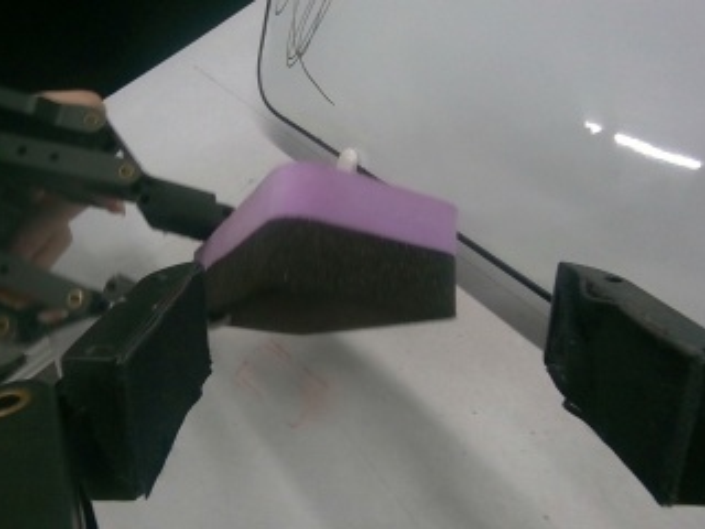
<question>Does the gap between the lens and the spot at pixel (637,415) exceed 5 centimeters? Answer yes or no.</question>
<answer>yes</answer>
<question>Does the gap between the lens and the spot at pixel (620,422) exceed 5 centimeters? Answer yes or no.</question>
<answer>yes</answer>
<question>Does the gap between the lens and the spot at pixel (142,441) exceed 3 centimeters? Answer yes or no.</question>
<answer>yes</answer>
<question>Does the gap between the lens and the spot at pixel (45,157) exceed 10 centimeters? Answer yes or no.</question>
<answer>yes</answer>
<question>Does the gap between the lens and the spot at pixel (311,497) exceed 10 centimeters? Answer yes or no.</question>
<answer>yes</answer>
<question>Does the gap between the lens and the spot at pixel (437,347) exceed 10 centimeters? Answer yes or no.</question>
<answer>yes</answer>
